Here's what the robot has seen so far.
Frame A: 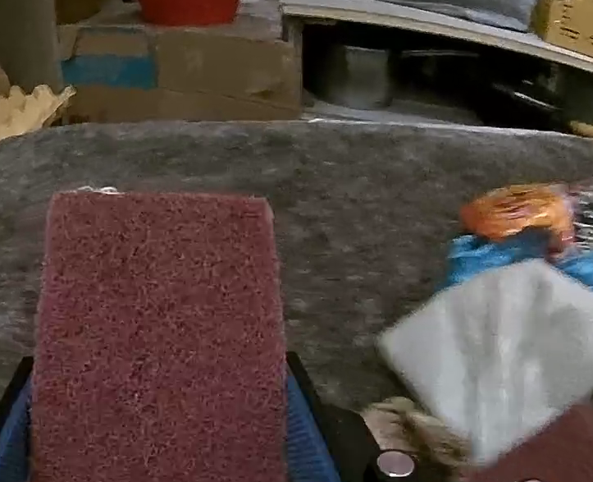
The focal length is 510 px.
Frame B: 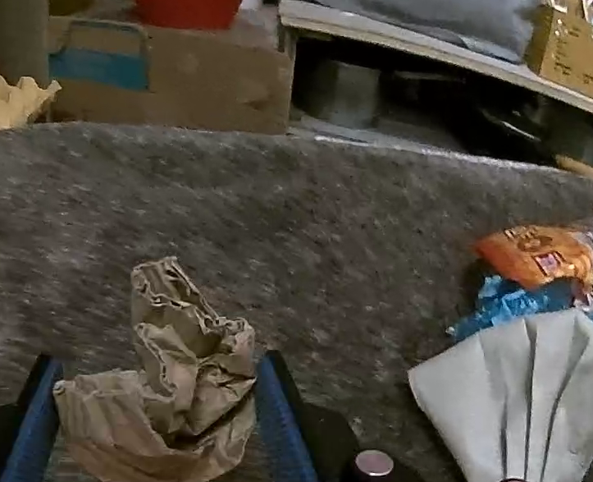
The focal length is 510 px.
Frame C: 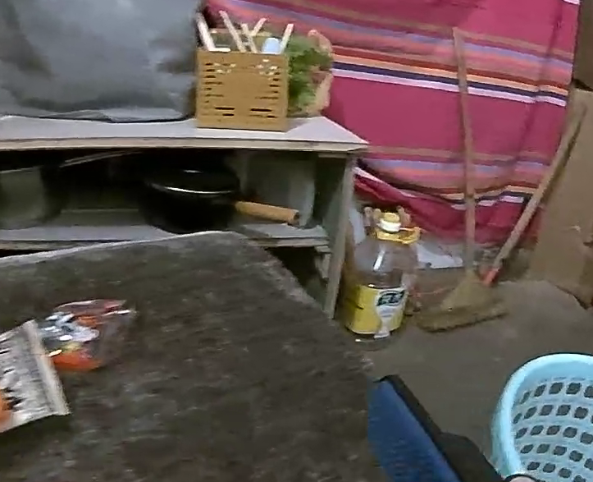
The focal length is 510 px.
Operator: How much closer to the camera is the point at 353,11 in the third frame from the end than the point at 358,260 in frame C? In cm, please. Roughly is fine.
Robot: 48 centimetres
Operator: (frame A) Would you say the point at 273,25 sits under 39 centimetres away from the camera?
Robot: no
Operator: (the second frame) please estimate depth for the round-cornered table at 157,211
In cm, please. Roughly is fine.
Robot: roughly 31 centimetres
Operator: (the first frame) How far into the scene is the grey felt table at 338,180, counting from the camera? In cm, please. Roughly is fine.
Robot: roughly 38 centimetres
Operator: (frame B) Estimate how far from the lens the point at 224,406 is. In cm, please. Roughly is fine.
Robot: roughly 11 centimetres
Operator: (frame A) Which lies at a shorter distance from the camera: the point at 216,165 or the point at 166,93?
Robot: the point at 216,165
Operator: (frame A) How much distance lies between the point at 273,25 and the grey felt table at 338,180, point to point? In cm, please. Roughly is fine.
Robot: roughly 46 centimetres
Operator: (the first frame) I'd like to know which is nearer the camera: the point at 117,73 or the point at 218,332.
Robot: the point at 218,332
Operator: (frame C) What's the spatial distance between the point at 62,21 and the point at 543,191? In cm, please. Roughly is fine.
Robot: roughly 150 centimetres
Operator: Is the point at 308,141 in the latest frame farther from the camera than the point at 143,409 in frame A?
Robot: yes
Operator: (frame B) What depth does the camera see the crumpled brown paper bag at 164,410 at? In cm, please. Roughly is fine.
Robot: roughly 10 centimetres
